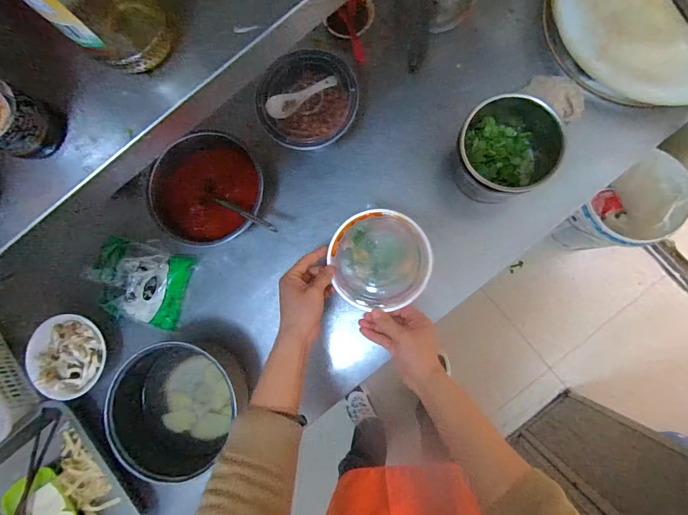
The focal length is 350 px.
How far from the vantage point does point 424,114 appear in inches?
24.96

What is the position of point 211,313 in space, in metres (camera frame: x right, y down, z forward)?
(-0.246, 0.103, 0.644)

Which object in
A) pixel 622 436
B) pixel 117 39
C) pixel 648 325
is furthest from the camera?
pixel 648 325

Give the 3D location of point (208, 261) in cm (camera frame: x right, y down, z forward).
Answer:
(-25.3, 0.7, 65.0)

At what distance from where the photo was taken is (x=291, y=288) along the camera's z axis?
493 millimetres

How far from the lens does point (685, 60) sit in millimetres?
557

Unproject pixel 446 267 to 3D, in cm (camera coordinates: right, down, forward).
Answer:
(18.9, 1.8, 64.1)

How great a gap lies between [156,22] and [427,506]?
2.878 ft

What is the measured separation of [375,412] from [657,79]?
1166 millimetres

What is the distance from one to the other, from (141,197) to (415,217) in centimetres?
48.2

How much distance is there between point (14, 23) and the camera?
232 mm

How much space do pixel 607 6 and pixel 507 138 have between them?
276 mm

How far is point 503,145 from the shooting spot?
0.58m

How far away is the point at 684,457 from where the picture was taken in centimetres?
78.4

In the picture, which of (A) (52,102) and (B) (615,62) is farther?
(B) (615,62)

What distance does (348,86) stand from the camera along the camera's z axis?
0.58 m

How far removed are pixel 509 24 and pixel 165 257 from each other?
2.550 ft

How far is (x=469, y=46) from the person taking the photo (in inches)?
25.54

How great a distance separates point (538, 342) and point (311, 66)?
1.30 m

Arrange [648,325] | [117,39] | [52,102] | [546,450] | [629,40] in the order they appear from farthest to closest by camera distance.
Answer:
1. [648,325]
2. [546,450]
3. [629,40]
4. [52,102]
5. [117,39]

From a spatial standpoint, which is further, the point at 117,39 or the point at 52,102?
the point at 52,102

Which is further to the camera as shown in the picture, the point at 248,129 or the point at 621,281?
the point at 621,281

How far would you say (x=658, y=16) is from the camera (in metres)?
0.57
